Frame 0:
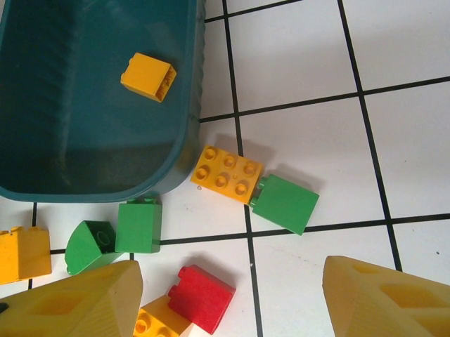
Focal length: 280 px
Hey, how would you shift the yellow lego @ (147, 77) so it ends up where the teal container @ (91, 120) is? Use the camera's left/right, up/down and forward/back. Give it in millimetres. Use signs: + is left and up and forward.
[60, -33, 21]
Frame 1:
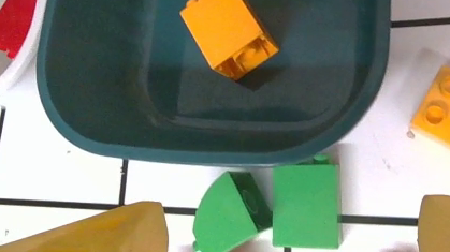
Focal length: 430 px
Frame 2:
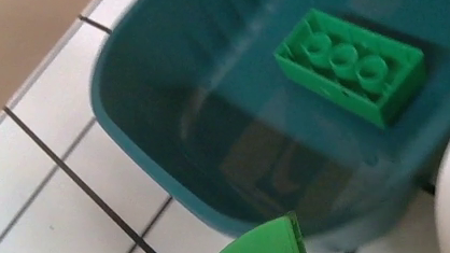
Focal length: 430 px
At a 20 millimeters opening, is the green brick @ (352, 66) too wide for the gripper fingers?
yes
